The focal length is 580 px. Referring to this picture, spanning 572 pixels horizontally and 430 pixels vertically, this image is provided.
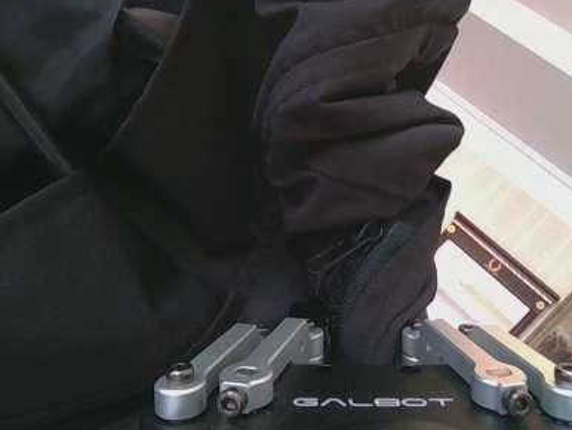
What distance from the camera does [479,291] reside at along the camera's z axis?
3288 millimetres

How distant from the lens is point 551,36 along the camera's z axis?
2.624 m

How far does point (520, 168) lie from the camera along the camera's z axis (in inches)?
138.12

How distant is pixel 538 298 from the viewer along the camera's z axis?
3184mm
